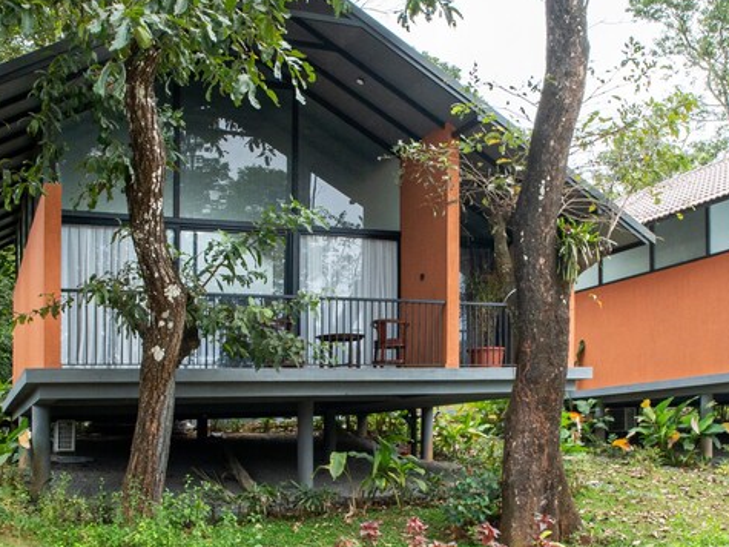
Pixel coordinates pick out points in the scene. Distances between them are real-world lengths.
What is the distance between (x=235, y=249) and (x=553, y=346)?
3585mm

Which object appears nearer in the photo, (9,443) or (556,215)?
(556,215)

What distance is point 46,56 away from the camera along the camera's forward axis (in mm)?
10031

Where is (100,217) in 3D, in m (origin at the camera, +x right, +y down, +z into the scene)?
(-3.40, -0.69, 12.04)

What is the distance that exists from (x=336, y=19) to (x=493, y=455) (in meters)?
7.18

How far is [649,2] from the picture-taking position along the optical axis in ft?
109

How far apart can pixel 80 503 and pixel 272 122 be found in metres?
6.01

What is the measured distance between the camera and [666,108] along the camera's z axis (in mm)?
11113

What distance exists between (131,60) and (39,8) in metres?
1.77

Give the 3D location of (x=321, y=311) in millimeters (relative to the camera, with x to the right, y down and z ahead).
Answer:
(-576, 540, 12478)

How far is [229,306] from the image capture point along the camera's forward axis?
10342mm

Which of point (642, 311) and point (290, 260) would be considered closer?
point (290, 260)

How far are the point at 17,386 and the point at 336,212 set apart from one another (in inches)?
193

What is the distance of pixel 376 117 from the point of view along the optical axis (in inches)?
511

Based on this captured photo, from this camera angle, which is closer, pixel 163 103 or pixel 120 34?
pixel 120 34

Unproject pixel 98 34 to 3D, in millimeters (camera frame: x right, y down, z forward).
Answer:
(-2019, -1798, 7243)

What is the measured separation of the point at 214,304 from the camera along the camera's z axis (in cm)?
1045

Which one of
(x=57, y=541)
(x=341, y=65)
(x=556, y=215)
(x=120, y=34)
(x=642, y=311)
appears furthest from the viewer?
(x=642, y=311)

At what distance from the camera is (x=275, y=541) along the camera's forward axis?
9.44 meters

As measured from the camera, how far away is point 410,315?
12570 mm

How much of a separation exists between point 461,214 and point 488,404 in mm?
5311

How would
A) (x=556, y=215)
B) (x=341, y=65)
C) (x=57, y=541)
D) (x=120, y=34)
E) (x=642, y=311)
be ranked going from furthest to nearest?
(x=642, y=311) > (x=341, y=65) > (x=556, y=215) > (x=57, y=541) > (x=120, y=34)

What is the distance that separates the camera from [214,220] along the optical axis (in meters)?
12.7
